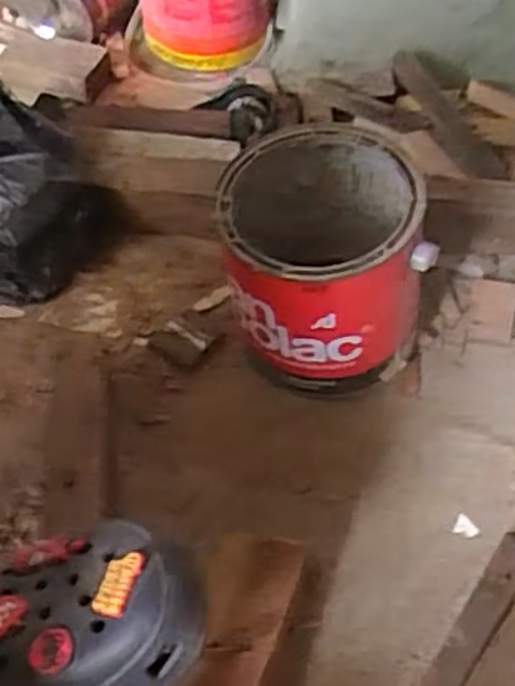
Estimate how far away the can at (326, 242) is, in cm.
68.4
